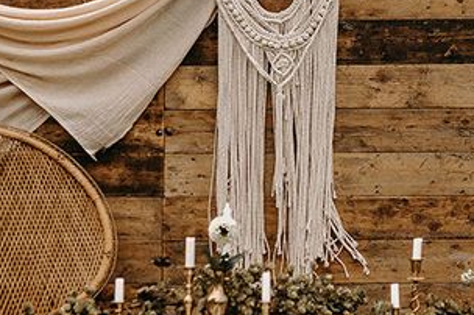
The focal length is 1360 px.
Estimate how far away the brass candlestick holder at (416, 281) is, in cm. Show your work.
Edges: (416, 250), (415, 312)
Actual span ≈ 18.3 cm
Span in pixels = sqrt((416 - 415)^2 + (312 - 250)^2) = 62 px
Depth = focal length * actual span / span in pixels = 1360 * 18.3 / 62 = 401.4 cm
